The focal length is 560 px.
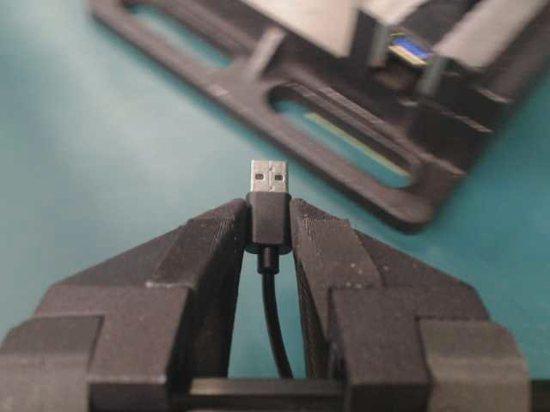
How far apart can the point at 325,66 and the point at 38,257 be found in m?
0.132

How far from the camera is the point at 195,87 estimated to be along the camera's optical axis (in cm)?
23.9

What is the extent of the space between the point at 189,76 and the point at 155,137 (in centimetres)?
3.2

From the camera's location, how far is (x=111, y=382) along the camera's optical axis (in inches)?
2.64

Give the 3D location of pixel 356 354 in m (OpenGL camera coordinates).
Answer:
(0.011, -0.018, -0.072)

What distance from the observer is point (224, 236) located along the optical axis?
11.9 cm

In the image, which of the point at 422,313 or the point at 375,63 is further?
the point at 375,63

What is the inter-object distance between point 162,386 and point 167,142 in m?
0.170

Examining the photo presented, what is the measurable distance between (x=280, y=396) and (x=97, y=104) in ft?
0.635

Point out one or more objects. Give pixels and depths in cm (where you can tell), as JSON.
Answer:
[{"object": "fixed female connector", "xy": [408, 48], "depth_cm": 19.3}, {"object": "thin black USB cable", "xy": [268, 219]}]

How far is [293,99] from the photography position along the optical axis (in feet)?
0.789

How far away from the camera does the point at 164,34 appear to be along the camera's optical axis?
26.4cm

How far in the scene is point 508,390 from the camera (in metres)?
0.068

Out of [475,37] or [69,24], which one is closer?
[475,37]

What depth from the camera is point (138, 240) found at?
0.199 metres

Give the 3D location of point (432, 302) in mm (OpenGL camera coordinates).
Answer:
(24, -13, -83)

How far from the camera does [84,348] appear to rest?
0.071m

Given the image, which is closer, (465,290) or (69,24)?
(465,290)
